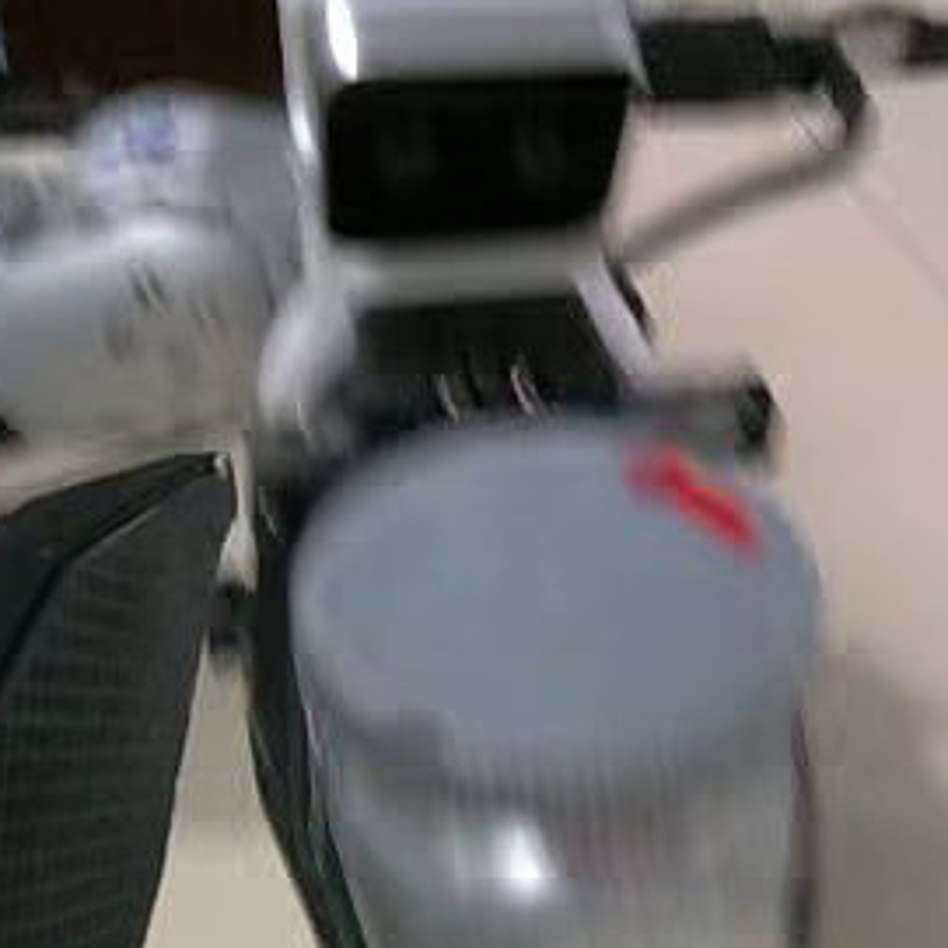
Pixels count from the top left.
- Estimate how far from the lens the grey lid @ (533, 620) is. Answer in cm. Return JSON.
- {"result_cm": 11.9}
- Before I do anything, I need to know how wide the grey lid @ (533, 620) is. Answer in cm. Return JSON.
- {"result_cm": 4.6}
